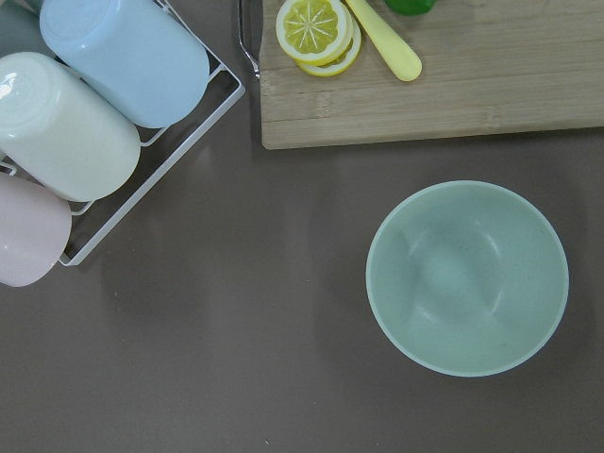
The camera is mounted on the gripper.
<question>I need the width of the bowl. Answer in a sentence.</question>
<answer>It measures about 13.7 cm.</answer>
